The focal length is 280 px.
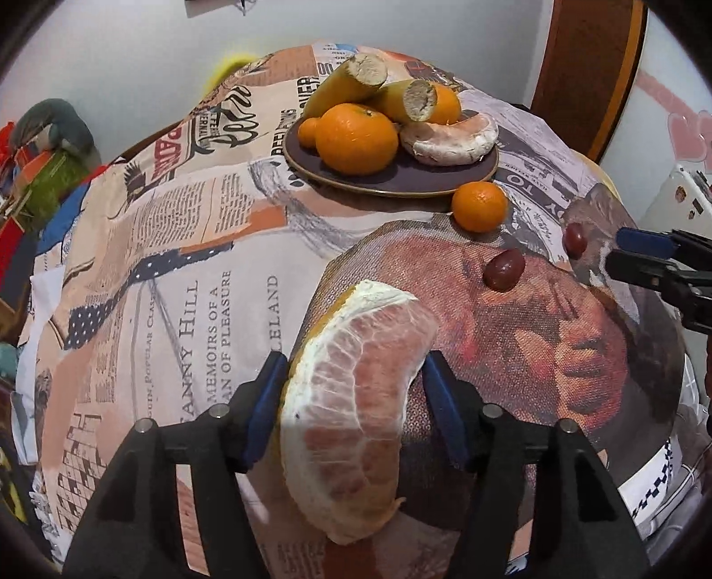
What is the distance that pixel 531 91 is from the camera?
1439 millimetres

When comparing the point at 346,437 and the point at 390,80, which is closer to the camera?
the point at 346,437

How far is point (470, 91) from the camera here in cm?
35.8

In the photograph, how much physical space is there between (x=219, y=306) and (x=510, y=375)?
148 millimetres

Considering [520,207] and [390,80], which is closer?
[520,207]

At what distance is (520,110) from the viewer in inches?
12.10

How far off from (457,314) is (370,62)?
186mm

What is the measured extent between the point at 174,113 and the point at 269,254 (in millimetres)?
1465

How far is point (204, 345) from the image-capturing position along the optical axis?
0.389ft

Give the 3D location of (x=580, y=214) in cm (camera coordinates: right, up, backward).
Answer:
(19.6, 6.5, -17.4)

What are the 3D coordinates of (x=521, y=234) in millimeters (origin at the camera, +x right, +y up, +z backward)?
(113, 37, -162)

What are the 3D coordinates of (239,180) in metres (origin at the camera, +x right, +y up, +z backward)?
(-0.094, 0.087, -0.195)

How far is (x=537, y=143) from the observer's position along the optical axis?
0.272m

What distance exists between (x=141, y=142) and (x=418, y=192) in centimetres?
92.6

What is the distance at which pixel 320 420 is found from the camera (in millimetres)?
88

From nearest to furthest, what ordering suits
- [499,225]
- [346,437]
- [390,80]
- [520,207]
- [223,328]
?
[346,437] → [223,328] → [499,225] → [520,207] → [390,80]

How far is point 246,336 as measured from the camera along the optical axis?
0.405 feet

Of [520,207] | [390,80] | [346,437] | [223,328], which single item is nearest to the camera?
[346,437]

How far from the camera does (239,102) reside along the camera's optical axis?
1.138 ft

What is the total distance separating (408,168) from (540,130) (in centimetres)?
27.8

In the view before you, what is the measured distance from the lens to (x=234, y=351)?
0.389 feet

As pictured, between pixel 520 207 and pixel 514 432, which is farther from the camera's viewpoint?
pixel 520 207

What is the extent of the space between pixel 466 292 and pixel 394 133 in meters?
0.123
